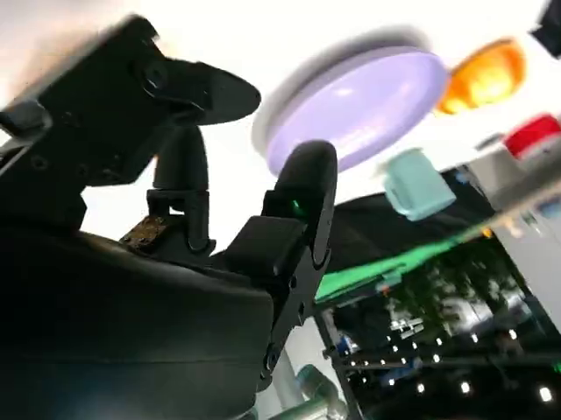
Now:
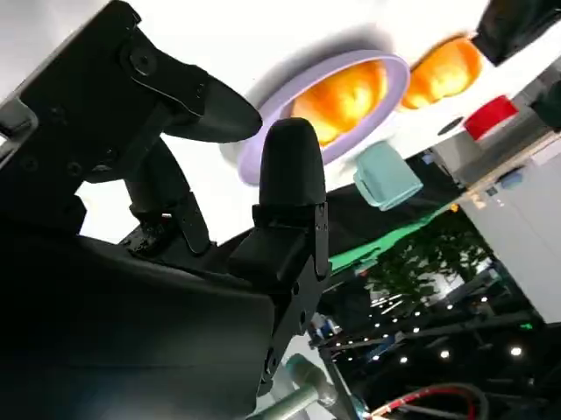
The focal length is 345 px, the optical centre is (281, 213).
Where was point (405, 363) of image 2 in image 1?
[422, 392]
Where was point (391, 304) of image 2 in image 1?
[412, 328]
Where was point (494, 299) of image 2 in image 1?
[525, 336]
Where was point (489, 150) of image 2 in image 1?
[529, 176]
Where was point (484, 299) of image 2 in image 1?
[513, 335]
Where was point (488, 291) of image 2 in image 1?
[519, 328]
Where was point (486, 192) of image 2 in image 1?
[523, 220]
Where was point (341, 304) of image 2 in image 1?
[360, 321]
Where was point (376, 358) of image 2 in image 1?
[392, 383]
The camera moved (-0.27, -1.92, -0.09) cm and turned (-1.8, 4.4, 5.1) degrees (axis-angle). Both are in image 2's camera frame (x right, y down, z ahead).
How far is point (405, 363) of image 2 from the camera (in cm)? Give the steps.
In image 1: (422, 392)
Lens distortion: small
With the camera's turn undone = (422, 392) rotated by (1.8, -4.4, -5.1) degrees = (404, 362)
Shift in x = 404 - 405 = -1 px, too small to triangulate
Depth by eye ≈ 485.0 cm
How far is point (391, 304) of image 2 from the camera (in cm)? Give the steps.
In image 1: (412, 328)
Lens distortion: small
With the camera's turn undone = (412, 328) rotated by (1.8, -4.4, -5.1) degrees = (390, 303)
Shift in x = 390 - 391 = -1 px, too small to triangulate
Depth by eye ≈ 463.7 cm
